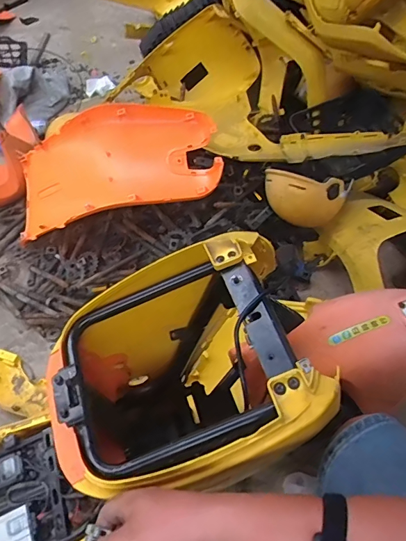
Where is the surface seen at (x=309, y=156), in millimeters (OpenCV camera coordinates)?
(291, -314, 1175)

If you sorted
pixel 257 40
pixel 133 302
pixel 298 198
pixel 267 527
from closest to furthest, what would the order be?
pixel 267 527
pixel 133 302
pixel 298 198
pixel 257 40

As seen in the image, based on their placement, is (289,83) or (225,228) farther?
(289,83)

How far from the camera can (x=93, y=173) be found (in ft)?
3.924

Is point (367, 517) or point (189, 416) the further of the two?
point (189, 416)

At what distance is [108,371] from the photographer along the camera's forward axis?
0.714m

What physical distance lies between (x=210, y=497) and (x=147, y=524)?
0.061m

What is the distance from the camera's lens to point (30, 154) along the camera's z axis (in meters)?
1.322

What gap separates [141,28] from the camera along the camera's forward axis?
5.680 ft

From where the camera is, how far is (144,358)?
3.260ft

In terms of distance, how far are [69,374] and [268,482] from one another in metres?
0.556

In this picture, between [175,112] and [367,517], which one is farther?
[175,112]

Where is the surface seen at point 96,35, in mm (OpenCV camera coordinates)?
(-531, -1167, 2129)

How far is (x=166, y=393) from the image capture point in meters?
0.833

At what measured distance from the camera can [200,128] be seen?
1197 mm

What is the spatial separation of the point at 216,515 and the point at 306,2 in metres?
1.338

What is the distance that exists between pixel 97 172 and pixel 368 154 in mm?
800

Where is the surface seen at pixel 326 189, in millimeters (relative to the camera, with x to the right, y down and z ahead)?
(312, -205, 1083)

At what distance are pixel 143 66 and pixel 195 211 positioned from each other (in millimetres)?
578

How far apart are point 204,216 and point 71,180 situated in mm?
403

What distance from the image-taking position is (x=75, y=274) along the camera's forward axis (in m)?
1.205

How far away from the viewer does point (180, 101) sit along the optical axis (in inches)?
57.74

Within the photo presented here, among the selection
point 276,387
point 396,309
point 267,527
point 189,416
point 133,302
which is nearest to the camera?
point 267,527
